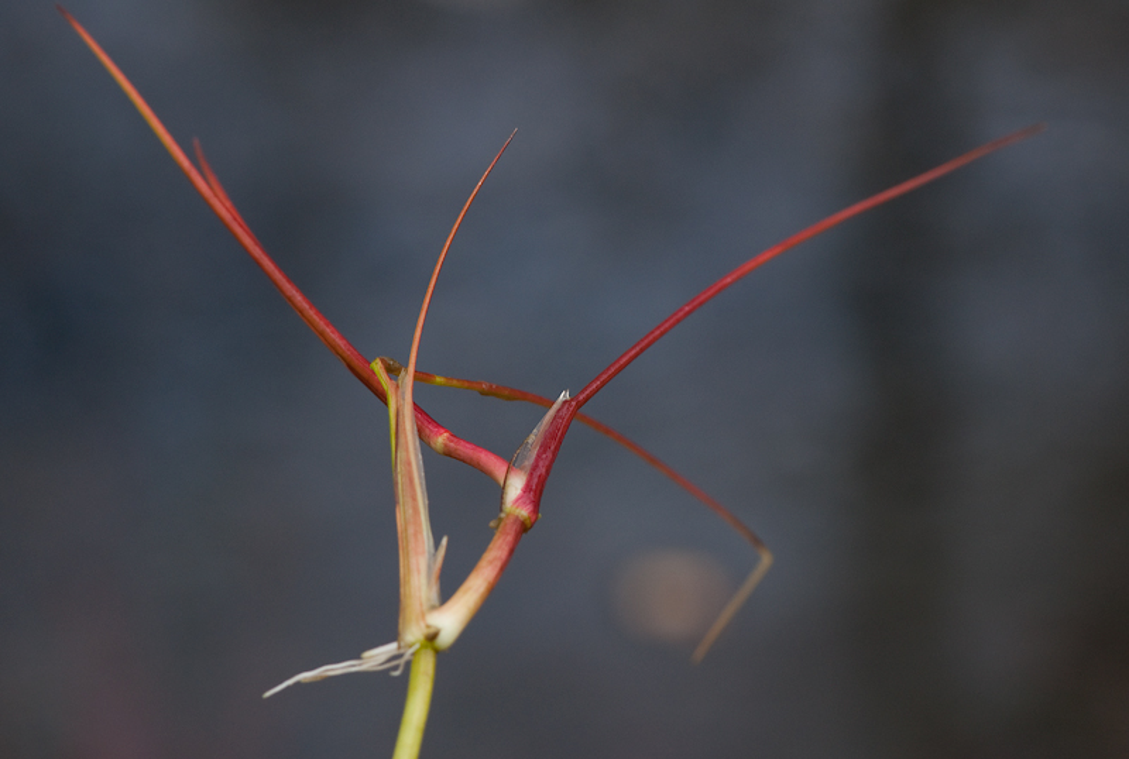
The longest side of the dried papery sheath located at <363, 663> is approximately 0.4 in.
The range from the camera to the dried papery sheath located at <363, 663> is 1.9 in.
